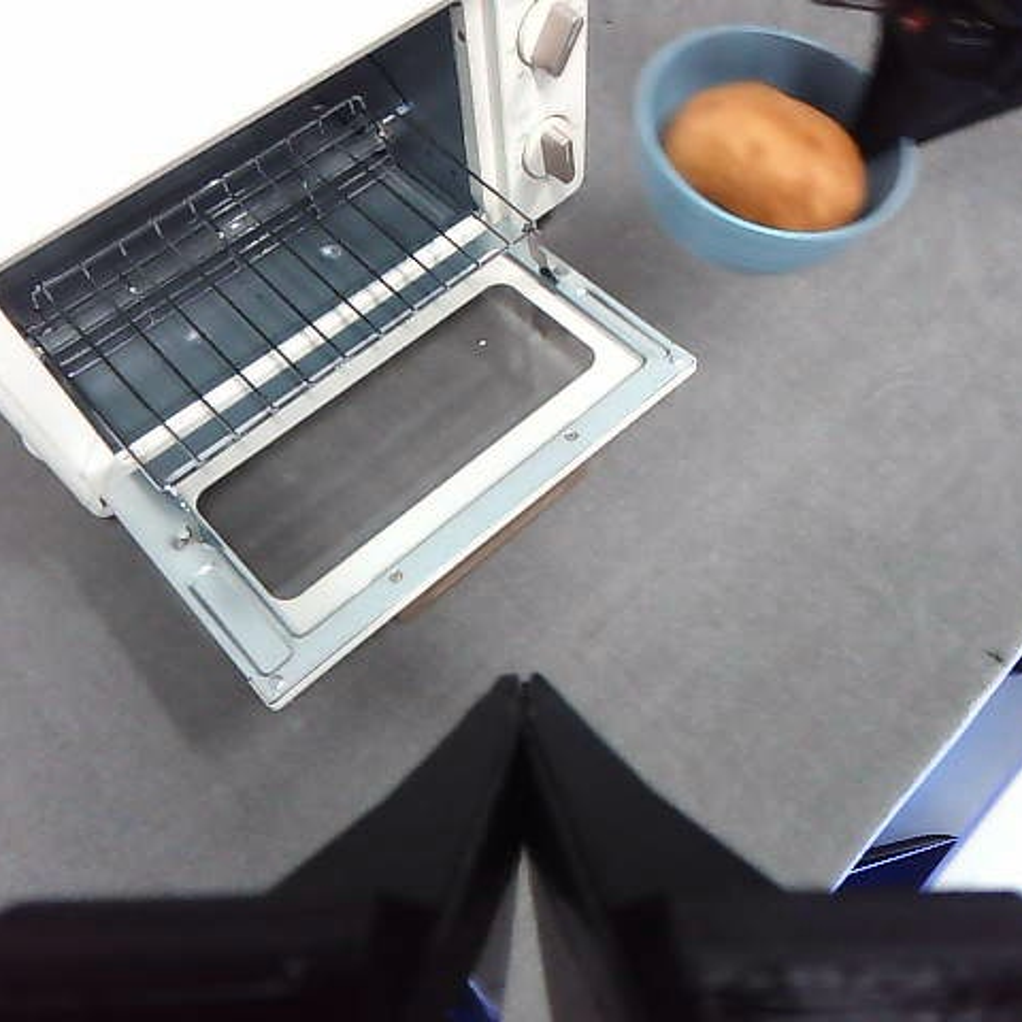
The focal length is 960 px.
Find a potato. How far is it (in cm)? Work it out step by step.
Position in the image: (756, 150)
Opposite edges: (677, 111), (863, 205)
Apparent size = sqrt((863 - 677)^2 + (205 - 111)^2) = 208 px
True size: about 9.3 cm
Distance = focal length * true size / apparent size = 960 * 9.3 / 208 = 42.9 cm
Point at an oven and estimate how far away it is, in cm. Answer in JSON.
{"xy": [271, 309], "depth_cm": 58.6}
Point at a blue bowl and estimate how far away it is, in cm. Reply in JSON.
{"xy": [697, 62], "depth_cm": 45.6}
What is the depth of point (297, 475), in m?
0.568
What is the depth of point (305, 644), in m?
0.464
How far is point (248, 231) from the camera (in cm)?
61.2
